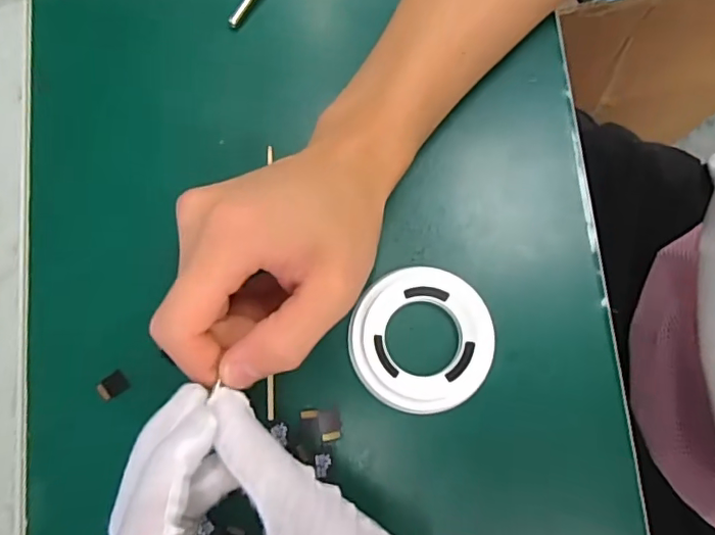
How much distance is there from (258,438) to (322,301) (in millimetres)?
57

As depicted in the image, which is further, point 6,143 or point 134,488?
point 6,143

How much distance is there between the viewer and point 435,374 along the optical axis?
0.288 metres

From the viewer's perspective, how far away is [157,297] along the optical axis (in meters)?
0.312

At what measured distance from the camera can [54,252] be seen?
303 millimetres

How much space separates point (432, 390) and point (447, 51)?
164mm

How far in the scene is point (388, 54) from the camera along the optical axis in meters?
0.279

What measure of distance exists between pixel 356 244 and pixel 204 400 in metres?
0.087

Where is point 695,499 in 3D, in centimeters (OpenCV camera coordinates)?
(26.8, 18.4, 45.3)

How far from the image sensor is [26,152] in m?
0.310

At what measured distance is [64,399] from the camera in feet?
0.923

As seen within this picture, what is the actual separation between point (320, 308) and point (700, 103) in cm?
88.3

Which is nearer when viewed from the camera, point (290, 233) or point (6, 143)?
point (290, 233)

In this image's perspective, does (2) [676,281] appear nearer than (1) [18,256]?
No

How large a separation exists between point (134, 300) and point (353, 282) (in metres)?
0.141

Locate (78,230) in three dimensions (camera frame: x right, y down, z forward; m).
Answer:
(-0.152, -0.020, 0.311)

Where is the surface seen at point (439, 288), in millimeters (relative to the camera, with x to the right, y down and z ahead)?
(42, 11, 290)

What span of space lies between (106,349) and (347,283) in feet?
0.471

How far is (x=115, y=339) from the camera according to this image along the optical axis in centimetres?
29.6

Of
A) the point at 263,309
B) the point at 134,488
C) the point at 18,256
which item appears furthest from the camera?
the point at 18,256

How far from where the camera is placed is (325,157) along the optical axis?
0.829 feet

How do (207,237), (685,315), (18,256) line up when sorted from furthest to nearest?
1. (685,315)
2. (18,256)
3. (207,237)

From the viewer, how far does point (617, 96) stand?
0.835 m
